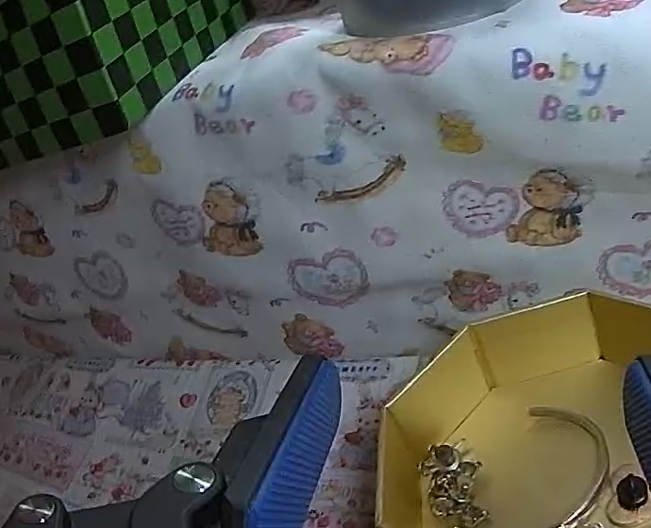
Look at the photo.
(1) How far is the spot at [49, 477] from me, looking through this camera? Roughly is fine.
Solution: The camera is 28 centimeters from the spot at [49, 477].
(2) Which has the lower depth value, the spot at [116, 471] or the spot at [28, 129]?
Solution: Closer: the spot at [28, 129]
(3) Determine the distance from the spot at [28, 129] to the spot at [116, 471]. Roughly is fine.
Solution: Just about 16 centimeters.
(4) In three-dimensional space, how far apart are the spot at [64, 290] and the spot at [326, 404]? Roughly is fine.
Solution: About 25 centimeters.
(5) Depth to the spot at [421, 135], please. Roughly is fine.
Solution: That's 20 centimeters.
